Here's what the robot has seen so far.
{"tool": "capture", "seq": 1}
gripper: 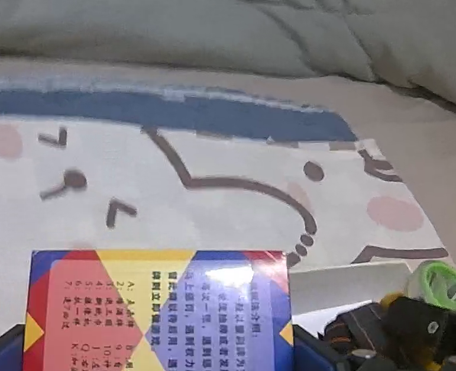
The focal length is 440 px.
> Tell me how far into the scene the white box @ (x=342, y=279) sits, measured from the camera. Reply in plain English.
Close to 312 mm.
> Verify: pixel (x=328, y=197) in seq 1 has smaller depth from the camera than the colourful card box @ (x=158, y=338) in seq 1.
no
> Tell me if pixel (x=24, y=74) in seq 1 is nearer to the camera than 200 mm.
no
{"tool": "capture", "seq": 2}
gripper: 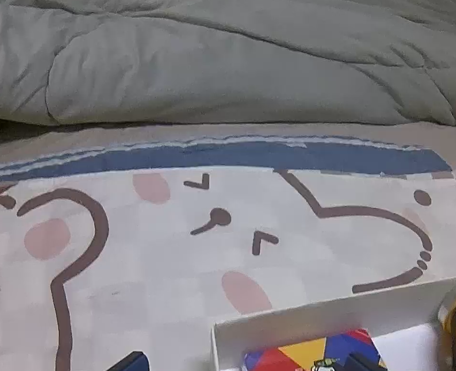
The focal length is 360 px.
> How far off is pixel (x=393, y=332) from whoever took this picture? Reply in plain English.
The camera is 231 mm from pixel (x=393, y=332).
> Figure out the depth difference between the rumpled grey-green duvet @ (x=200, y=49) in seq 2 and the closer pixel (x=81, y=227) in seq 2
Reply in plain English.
Looks like 212 mm.
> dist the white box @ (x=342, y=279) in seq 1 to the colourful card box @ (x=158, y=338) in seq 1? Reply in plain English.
About 217 mm apart.
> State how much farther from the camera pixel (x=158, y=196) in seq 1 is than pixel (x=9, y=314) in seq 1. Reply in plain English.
About 113 mm further away.
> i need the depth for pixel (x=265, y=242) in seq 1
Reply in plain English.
Close to 367 mm.
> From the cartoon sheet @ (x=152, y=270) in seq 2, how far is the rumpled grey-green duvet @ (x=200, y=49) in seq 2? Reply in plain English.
Looks like 353 mm.
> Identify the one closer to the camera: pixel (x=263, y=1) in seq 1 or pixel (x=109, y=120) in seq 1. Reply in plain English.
Pixel (x=109, y=120) in seq 1 is in front.
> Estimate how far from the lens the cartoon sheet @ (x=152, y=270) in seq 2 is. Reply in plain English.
I'd estimate 259 mm.
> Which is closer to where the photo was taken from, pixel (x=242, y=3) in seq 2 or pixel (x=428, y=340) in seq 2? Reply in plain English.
The nearer one is pixel (x=428, y=340) in seq 2.
